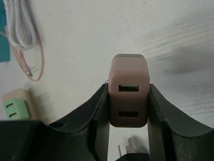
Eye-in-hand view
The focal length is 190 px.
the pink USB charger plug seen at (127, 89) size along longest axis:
2.0 in
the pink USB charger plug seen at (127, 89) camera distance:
4.9 in
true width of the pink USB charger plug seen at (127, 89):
1.0 in
